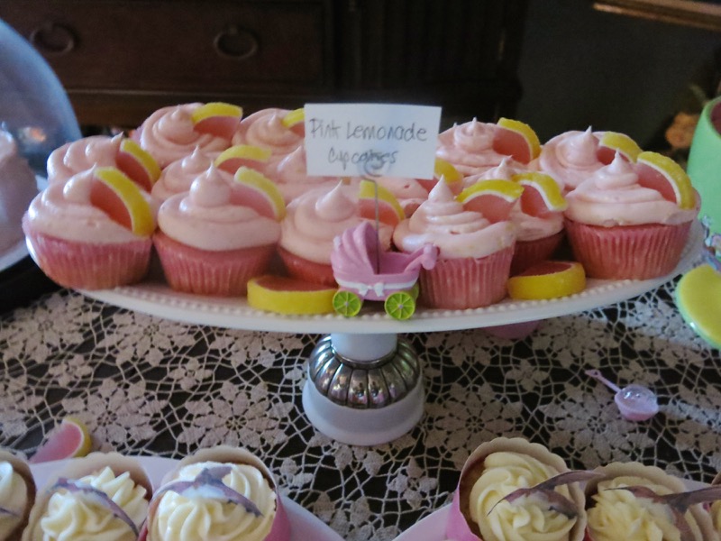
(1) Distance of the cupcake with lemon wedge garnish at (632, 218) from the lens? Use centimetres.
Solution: 52.2
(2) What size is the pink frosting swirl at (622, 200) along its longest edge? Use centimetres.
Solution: 7.2
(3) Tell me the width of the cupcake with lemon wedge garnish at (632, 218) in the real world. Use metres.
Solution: 0.070
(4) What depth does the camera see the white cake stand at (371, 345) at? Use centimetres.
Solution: 58.3
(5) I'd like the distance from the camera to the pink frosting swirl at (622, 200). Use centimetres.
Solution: 52.8
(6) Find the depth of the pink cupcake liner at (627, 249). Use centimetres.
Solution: 52.4
